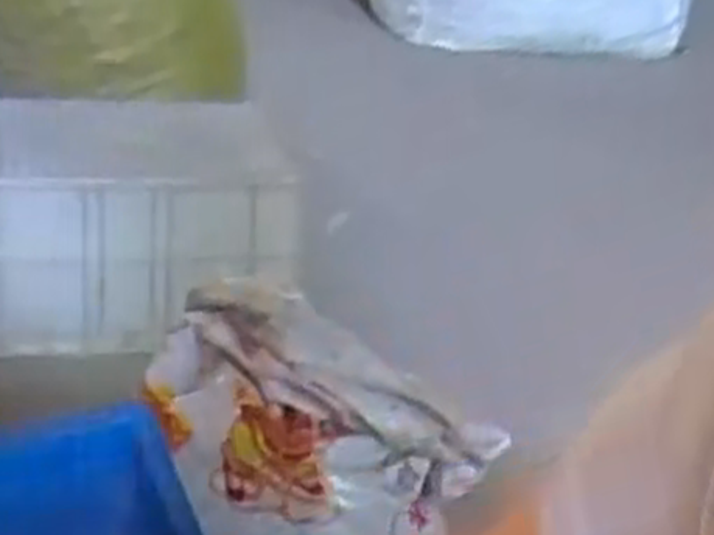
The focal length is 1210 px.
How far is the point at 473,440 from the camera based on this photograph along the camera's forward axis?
1.146 meters

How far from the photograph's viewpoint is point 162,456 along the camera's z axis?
763mm

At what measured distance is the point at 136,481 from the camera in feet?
2.493

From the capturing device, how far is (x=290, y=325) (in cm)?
111.5

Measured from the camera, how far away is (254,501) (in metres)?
1.017

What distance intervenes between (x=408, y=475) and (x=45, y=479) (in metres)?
0.484

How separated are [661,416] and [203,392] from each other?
2.636ft

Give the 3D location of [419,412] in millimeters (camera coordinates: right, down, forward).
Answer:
(57, 134, 1112)

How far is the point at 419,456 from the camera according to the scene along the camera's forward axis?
1157mm

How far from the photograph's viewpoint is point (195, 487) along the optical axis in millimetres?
1025

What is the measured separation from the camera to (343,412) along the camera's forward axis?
1.132 m

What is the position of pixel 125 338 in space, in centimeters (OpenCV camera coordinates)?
(-37.1, 11.4, 193.7)

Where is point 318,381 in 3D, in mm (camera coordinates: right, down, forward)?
(-36, 106, 1121)

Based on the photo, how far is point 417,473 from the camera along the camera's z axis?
1160mm

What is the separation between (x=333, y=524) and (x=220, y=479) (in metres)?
0.104
